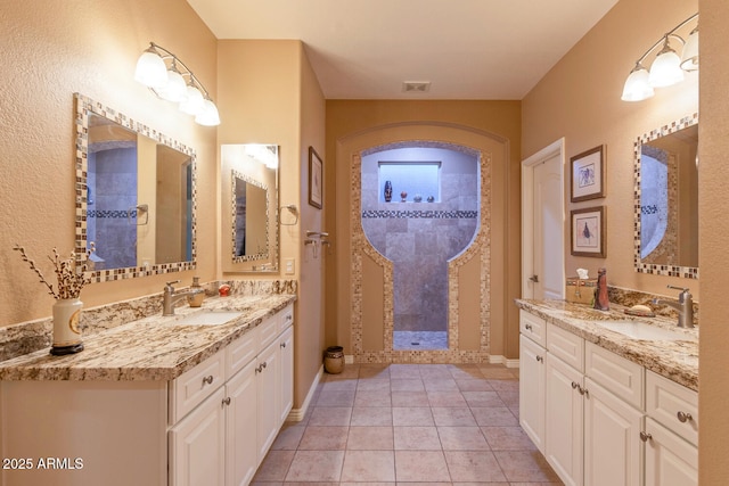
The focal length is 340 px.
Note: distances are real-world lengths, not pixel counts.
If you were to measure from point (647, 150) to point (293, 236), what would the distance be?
2.21m

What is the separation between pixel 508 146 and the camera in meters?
3.58

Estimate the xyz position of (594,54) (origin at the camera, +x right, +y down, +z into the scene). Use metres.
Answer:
(1.57, -1.29, 2.32)

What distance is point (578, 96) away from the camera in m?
2.51

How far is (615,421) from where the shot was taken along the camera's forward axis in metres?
1.30

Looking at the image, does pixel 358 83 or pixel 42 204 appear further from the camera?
pixel 358 83

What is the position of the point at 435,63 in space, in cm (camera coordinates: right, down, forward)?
(60, -152, 285)

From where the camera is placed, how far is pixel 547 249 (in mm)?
3135

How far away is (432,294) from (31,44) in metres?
4.62

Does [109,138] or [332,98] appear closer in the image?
[109,138]

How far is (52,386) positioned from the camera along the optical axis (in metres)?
1.02

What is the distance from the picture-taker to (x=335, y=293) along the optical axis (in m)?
3.58

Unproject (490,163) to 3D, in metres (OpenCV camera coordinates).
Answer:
(1.35, -0.85, 3.62)

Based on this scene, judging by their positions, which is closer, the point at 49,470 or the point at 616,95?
the point at 49,470

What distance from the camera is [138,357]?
1101 mm

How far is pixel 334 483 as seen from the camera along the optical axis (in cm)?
183

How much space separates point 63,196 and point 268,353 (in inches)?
47.1

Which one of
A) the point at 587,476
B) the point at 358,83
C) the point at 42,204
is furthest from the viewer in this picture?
the point at 358,83

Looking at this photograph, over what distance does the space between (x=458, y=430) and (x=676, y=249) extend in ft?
5.55

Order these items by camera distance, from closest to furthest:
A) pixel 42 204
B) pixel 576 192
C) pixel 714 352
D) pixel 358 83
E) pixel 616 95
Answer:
pixel 714 352, pixel 42 204, pixel 616 95, pixel 576 192, pixel 358 83

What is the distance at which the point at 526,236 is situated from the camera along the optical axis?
3441 millimetres

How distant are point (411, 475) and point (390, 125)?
307cm

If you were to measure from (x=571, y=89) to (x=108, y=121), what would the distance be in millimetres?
3012
